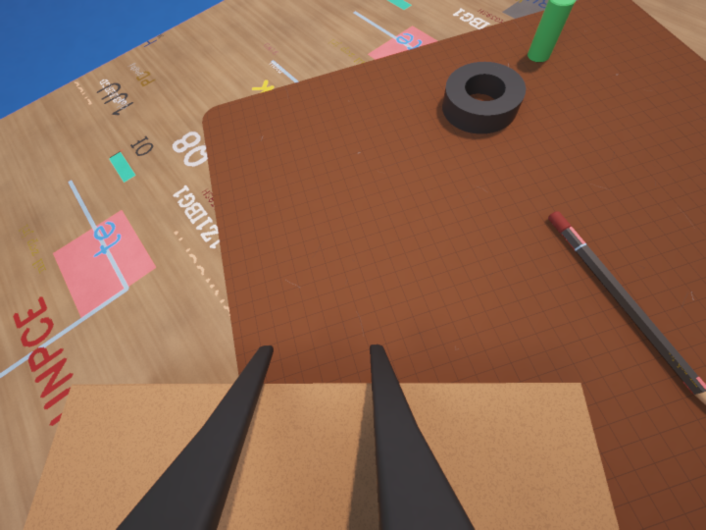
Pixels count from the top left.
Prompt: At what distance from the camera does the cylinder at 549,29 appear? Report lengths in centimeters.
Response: Roughly 27.7 cm from the viewpoint.

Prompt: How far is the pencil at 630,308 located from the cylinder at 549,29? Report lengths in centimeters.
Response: 23.6 cm or so.

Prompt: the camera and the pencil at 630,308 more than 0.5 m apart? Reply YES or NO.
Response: NO

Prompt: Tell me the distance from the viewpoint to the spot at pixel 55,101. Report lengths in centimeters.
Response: The camera is 34.5 cm from the spot at pixel 55,101.

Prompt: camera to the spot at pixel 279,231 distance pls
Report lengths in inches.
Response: About 10.0 in.

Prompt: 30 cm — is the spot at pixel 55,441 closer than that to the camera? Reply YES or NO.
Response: YES

